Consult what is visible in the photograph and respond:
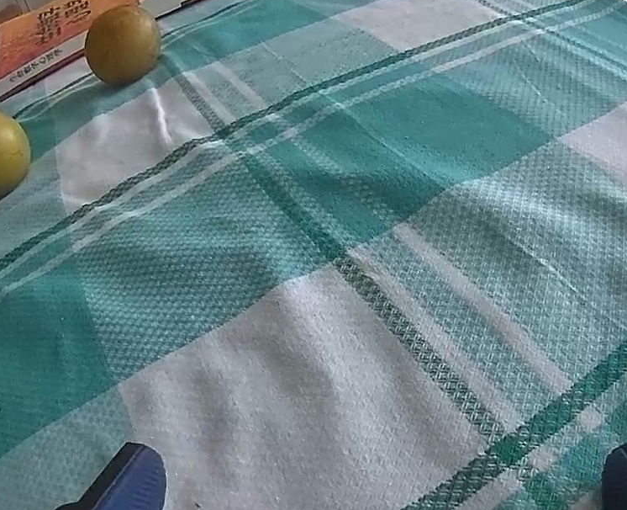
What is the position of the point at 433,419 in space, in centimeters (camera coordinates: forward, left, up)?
(11.8, -2.8, -3.9)

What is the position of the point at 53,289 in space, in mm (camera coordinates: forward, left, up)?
(181, 100, -11)

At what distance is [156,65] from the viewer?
29.8 cm

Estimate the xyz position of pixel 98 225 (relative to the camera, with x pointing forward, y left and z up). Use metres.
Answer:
(0.201, 0.089, 0.013)

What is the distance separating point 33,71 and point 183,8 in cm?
13.0

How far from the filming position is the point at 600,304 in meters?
0.129

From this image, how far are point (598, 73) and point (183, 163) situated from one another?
0.193 m

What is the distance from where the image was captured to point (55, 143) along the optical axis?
0.262 m

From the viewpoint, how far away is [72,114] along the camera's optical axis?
0.284 metres

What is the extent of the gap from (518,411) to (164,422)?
0.093 m

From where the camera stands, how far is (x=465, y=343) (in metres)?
0.130

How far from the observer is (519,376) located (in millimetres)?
120

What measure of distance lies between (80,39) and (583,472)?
41.9cm

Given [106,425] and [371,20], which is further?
[371,20]

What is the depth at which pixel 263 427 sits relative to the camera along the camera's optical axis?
0.127m

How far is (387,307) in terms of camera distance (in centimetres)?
14.3

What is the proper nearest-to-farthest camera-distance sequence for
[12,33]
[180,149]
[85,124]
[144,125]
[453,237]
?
[453,237]
[180,149]
[144,125]
[85,124]
[12,33]

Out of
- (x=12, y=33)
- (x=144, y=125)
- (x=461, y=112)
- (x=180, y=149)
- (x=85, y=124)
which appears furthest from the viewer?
(x=12, y=33)

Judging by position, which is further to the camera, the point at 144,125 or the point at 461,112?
the point at 144,125

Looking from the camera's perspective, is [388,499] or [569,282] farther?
[569,282]

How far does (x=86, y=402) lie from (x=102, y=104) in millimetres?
197

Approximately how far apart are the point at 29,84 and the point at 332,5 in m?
0.241

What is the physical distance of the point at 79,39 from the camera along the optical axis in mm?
355
